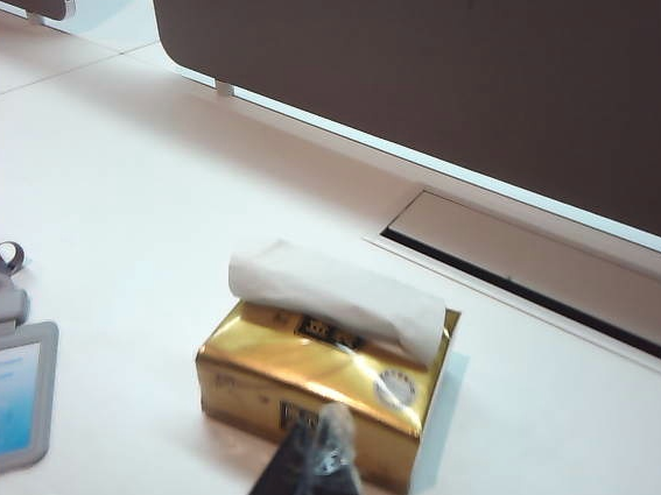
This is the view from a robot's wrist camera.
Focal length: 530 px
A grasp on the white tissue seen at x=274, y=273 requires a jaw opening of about 3.7 cm.
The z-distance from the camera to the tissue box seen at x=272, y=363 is 29.7 cm.
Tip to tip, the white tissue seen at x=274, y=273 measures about 13.1 cm.
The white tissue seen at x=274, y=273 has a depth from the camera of 31.1 cm.
